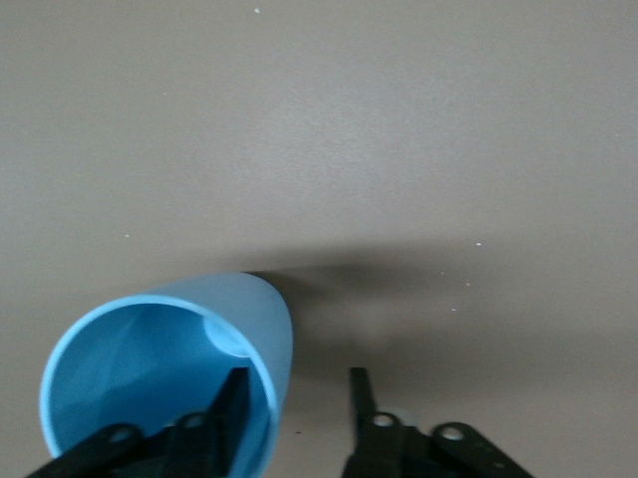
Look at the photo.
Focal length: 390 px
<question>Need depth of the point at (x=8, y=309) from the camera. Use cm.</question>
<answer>19.7 cm</answer>
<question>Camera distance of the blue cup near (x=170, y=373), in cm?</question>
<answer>16.3 cm</answer>
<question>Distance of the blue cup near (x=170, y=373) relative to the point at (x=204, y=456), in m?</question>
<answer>0.077 m</answer>
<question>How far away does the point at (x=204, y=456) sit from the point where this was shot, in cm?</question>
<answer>9.4 cm</answer>
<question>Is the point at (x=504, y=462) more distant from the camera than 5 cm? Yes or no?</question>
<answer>Yes</answer>
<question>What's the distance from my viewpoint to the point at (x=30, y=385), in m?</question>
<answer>0.201 m</answer>
